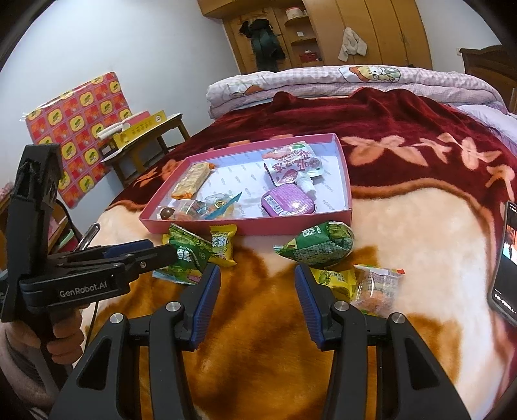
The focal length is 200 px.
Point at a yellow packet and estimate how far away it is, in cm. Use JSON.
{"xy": [221, 257], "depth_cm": 19.1}
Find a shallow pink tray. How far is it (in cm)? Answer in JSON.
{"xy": [288, 225], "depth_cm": 18.9}
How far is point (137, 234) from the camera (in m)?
0.290
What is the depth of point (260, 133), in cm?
46.2
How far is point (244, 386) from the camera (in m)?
0.109
